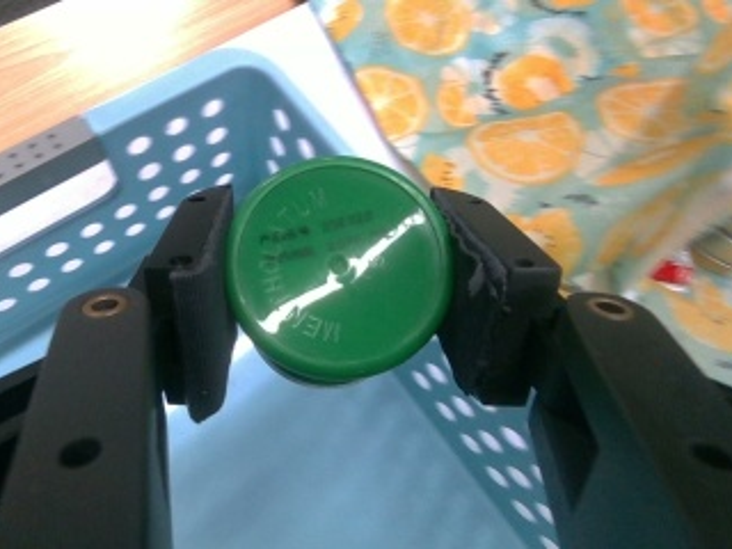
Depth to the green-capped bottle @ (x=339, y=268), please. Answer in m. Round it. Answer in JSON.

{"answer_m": 0.09}

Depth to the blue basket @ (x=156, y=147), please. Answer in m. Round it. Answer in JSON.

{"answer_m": 0.18}

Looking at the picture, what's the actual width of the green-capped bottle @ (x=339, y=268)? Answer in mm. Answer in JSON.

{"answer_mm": 39}

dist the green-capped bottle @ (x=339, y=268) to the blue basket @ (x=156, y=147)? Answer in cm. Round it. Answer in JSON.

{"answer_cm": 12}

